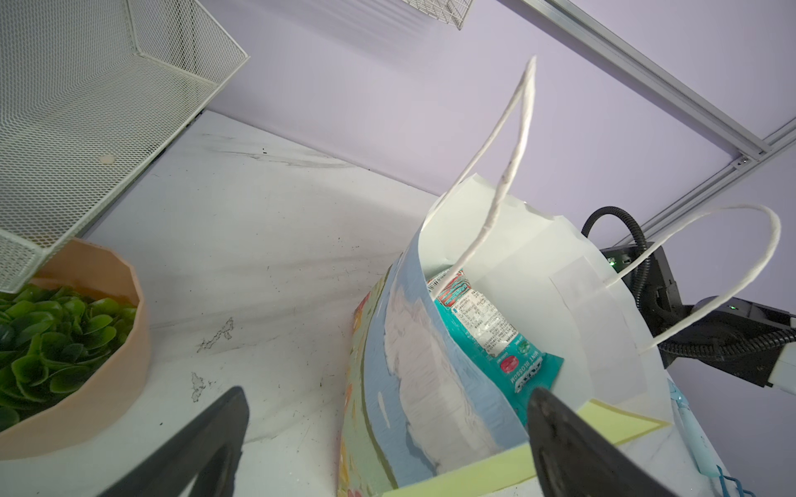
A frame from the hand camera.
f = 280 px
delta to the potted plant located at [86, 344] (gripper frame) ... left: 22.5cm / down: 6.6cm / forward: 8.9cm
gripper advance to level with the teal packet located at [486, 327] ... 14.9cm
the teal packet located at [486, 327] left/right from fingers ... right: 9.4cm
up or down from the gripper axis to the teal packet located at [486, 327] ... down
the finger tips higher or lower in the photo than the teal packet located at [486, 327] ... lower
